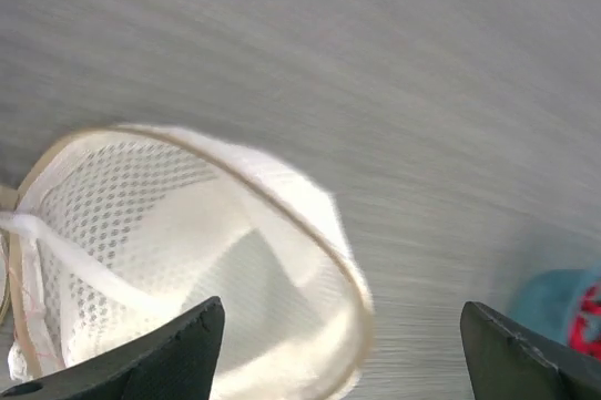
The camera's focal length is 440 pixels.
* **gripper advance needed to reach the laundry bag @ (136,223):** 0.077 m
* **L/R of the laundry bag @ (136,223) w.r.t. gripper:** Left
